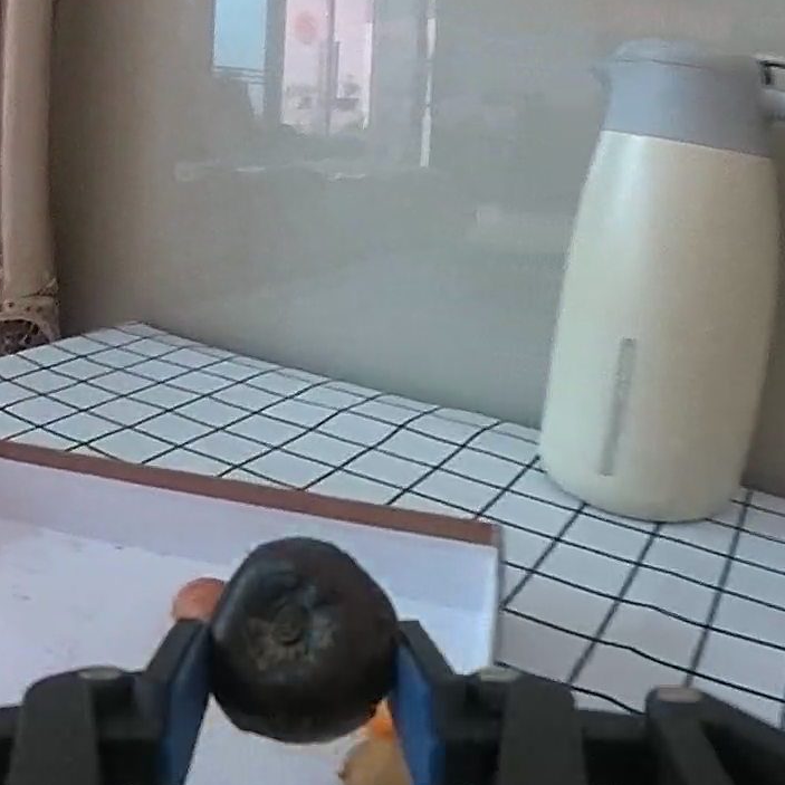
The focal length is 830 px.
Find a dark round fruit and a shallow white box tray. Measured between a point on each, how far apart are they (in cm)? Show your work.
Dark round fruit: pixel (305, 632), depth ≈ 13.3 cm
Shallow white box tray: pixel (13, 567), depth ≈ 37.9 cm
Gap across the image ≈ 14.1 cm
Depth gap = 37.9 − 13.3 = 24.6 cm
Distance = √(gap across the image² + depth gap²) = √(14.1² + 24.6²) = 28.4 cm
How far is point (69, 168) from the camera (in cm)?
82.0
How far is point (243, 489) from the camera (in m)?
0.384
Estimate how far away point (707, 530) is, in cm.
44.9
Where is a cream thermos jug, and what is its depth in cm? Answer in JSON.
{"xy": [664, 321], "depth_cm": 41.8}
